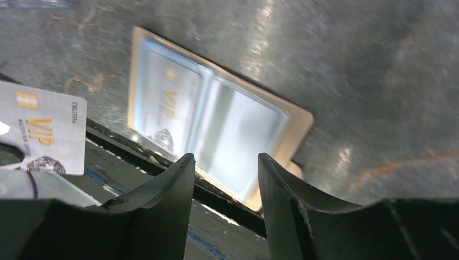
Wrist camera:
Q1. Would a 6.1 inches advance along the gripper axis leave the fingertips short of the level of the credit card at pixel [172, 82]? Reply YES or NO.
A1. NO.

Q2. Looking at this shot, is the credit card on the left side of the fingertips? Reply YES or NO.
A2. YES.

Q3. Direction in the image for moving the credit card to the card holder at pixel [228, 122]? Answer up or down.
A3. Down.

